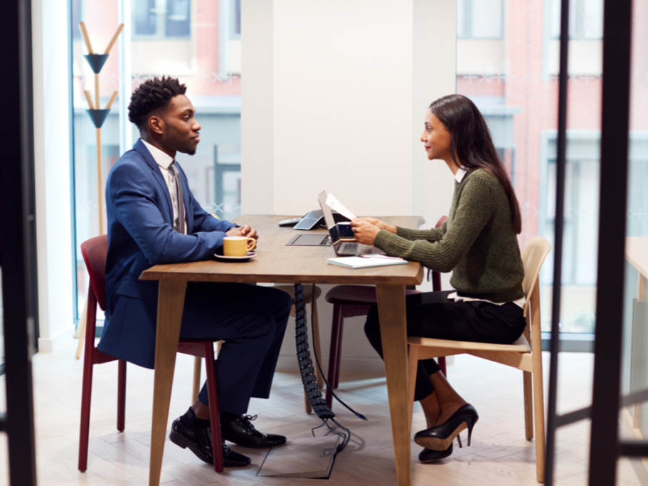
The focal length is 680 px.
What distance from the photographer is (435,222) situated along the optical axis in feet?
12.2

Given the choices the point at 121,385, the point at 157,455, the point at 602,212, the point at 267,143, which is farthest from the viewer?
the point at 267,143

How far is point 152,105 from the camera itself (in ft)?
7.58

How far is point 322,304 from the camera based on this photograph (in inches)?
137

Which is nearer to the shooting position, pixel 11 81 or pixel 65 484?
pixel 11 81

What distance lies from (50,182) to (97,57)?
0.72 meters

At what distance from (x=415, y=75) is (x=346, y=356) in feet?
4.97

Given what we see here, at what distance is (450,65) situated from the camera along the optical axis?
11.8 ft

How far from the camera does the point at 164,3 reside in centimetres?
390

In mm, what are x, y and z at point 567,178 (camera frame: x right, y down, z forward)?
(394, -104, 1112)

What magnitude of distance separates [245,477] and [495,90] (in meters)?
2.55

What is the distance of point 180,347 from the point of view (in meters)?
2.14

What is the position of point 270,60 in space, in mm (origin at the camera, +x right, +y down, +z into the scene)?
(-279, -957, 3553)

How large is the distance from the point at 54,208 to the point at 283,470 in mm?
2239

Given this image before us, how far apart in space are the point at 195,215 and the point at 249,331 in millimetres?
699

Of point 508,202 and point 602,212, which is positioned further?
point 508,202

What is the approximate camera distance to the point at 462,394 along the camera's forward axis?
309 centimetres

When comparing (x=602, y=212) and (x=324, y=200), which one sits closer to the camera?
(x=602, y=212)

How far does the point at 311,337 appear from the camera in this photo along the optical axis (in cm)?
348

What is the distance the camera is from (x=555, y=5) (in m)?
3.64

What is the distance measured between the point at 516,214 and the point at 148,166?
3.96 feet

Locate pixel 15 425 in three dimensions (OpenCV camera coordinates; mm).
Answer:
(-526, 310, 1148)

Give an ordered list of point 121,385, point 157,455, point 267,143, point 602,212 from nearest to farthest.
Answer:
point 602,212 < point 157,455 < point 121,385 < point 267,143
